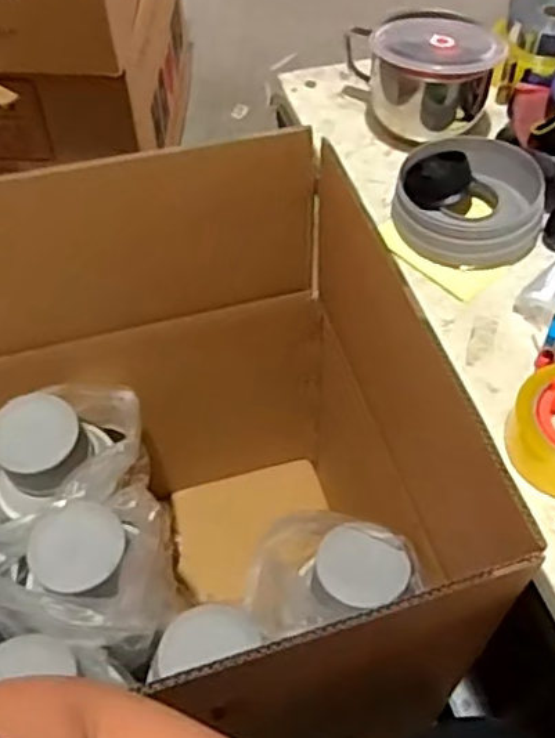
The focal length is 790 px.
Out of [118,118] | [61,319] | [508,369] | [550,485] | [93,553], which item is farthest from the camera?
[118,118]

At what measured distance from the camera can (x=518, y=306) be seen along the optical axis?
76.7cm

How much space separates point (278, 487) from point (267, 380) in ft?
0.730

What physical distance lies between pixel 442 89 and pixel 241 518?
0.723 meters

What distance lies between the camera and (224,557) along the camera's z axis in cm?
125.6

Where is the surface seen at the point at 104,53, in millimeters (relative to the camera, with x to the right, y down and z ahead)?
(-263, -487, 1246)

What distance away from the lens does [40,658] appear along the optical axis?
76.0cm

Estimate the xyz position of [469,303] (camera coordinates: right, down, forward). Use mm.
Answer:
(191, -65, 767)

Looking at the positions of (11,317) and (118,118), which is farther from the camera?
(118,118)

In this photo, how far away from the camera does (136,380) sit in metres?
1.106

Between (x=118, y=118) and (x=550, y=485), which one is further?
(x=118, y=118)

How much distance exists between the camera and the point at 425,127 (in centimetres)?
89.2

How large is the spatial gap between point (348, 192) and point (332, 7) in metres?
1.863

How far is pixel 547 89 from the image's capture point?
34.50 inches

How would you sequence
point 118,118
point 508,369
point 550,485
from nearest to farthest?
1. point 550,485
2. point 508,369
3. point 118,118

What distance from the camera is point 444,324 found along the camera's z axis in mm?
748

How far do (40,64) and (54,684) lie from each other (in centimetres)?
114.1

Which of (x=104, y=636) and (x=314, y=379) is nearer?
(x=104, y=636)

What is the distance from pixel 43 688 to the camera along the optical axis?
0.336 m

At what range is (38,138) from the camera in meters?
1.400

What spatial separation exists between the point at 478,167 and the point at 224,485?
2.224 ft

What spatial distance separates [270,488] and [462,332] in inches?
24.18

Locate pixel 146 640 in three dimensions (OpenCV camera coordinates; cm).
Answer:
(-13.6, 28.5, 84.0)
